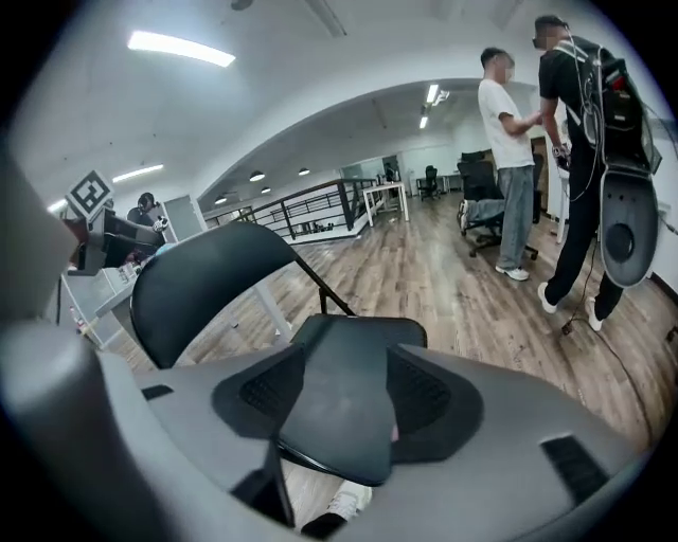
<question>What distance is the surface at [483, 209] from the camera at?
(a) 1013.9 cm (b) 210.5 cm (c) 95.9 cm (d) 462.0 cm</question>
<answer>(c)</answer>
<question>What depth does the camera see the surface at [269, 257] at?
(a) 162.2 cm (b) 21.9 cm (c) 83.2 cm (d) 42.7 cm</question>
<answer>(d)</answer>
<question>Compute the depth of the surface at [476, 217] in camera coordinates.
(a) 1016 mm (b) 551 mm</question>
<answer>(a)</answer>
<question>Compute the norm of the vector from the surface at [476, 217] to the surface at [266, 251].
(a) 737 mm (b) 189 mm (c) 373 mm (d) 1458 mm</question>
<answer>(d)</answer>
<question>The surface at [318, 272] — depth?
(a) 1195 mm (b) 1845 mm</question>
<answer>(b)</answer>
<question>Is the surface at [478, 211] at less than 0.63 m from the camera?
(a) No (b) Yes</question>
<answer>(a)</answer>
